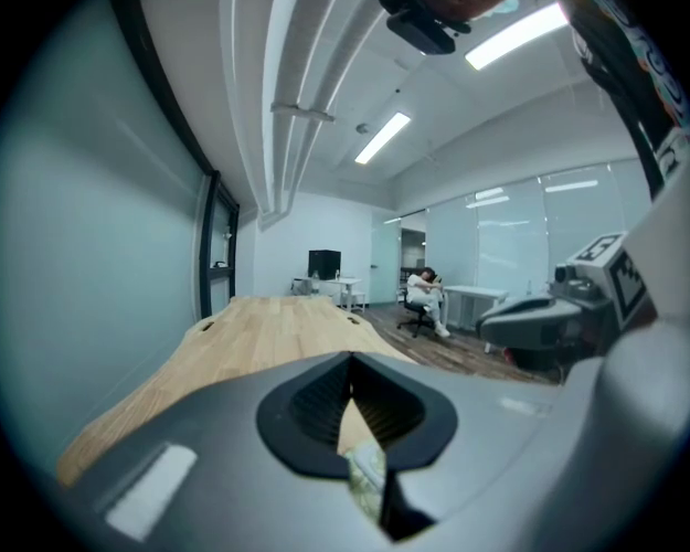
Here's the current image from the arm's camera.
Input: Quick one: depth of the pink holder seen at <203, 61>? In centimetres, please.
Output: Not found
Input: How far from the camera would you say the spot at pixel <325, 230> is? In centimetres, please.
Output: 363
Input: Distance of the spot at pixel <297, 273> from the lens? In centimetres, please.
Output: 342
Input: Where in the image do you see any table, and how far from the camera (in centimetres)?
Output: <257, 337>, 57 cm
